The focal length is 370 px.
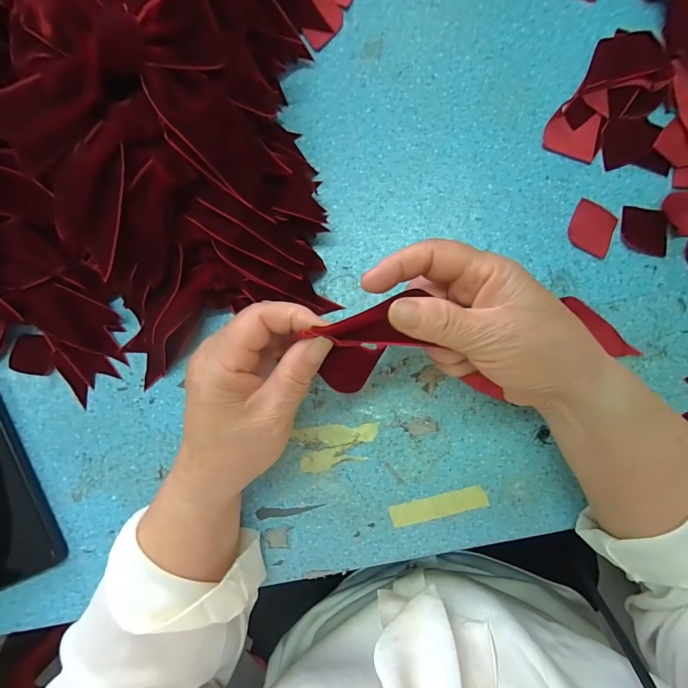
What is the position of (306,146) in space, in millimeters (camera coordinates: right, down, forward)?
(-28, -155, 305)

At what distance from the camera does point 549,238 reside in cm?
28.3

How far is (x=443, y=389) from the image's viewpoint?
0.284 metres

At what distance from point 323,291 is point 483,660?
0.270 m

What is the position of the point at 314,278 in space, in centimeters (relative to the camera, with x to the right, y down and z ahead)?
(-2.2, -5.0, 29.5)

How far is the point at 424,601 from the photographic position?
9.60 inches

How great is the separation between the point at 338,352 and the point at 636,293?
0.783 feet

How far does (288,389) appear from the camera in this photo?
210mm

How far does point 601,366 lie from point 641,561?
14.4 centimetres

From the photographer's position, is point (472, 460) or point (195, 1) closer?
point (195, 1)

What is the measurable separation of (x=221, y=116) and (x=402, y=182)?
13.6 centimetres

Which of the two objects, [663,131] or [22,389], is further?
[22,389]

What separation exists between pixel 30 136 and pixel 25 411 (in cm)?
21.1

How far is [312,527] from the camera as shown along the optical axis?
0.939 ft

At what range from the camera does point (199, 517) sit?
0.228 m

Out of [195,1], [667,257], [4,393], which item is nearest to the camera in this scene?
[195,1]

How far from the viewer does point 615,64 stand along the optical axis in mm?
276

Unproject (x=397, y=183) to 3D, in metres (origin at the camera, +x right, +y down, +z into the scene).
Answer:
(0.044, -0.125, 0.297)

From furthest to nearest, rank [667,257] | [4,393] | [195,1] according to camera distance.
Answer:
[4,393], [667,257], [195,1]

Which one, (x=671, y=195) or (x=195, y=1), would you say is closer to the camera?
(x=195, y=1)

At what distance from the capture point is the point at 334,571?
11.08 inches

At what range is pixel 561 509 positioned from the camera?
10.68 inches

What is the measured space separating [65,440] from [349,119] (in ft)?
1.132
